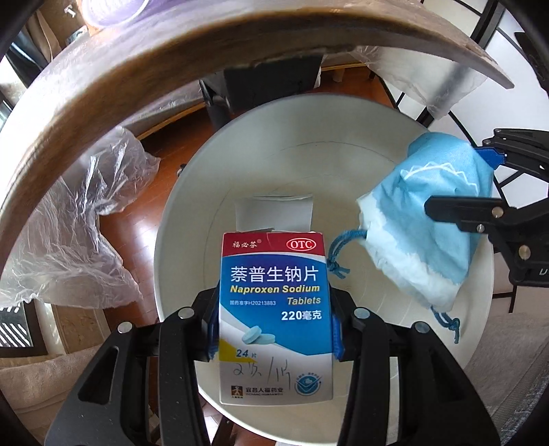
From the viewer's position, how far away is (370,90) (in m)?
1.102

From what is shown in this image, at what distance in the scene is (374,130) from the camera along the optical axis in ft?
0.539

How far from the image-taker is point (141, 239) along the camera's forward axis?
890 millimetres

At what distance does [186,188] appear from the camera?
0.136 metres

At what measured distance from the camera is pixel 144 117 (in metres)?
0.660

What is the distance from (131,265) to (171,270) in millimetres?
979

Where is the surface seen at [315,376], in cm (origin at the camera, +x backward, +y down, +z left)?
(-6.1, 5.5, -1.6)

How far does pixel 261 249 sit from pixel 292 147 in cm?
12.9

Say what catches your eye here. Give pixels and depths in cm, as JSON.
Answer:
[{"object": "bag", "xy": [428, 223], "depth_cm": 9.2}, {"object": "round white bin", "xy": [308, 137], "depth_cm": 17.7}, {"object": "white paper", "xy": [274, 212], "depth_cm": 10.3}]

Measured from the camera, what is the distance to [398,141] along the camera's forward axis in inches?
6.34

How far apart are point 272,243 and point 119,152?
0.491 m

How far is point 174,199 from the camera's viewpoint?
129 millimetres

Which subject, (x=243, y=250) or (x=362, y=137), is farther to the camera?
(x=362, y=137)

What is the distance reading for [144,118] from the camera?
0.665 metres

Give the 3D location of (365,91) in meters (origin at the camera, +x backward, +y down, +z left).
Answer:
(-1.097, -0.889, -0.617)

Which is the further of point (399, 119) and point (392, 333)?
point (399, 119)

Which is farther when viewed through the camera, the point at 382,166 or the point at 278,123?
the point at 382,166

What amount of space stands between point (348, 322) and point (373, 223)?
2.18 inches
